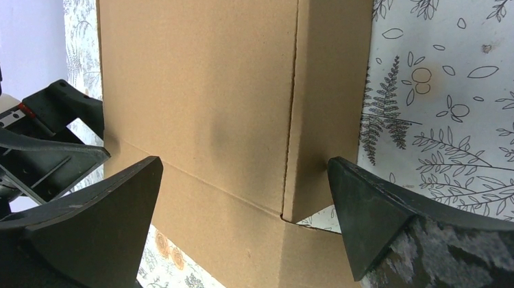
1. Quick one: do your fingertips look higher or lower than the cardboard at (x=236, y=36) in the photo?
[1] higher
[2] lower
[2] lower
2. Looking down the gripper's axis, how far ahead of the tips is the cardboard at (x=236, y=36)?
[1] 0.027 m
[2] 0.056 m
[2] 0.056 m
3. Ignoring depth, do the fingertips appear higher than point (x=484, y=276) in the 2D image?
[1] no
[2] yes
[2] yes
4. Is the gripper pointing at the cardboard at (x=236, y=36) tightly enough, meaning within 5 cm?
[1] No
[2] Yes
[2] Yes
